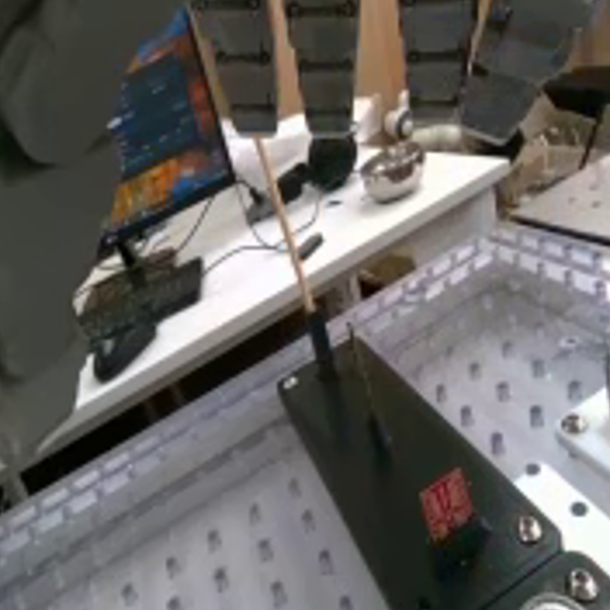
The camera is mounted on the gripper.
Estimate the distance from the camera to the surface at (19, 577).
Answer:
around 11.7 inches
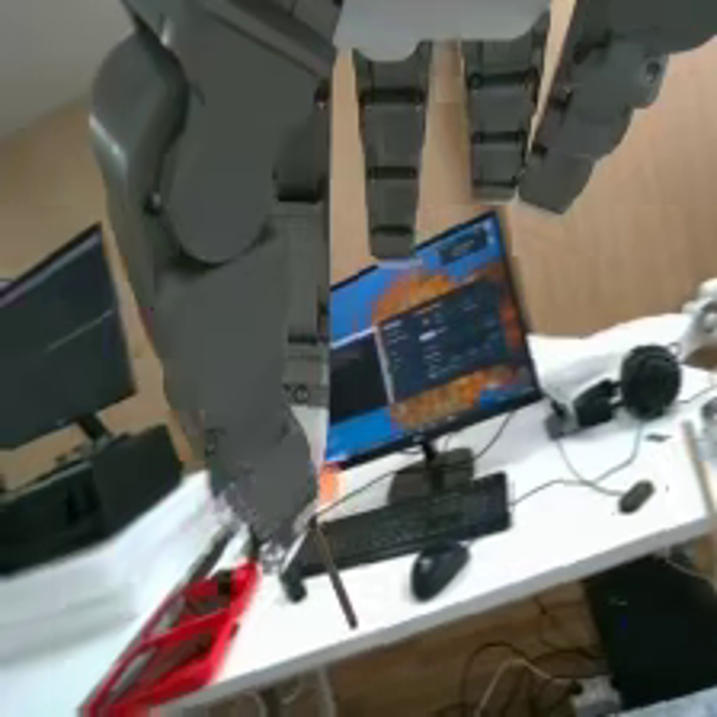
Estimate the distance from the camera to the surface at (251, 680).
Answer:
around 25.9 inches
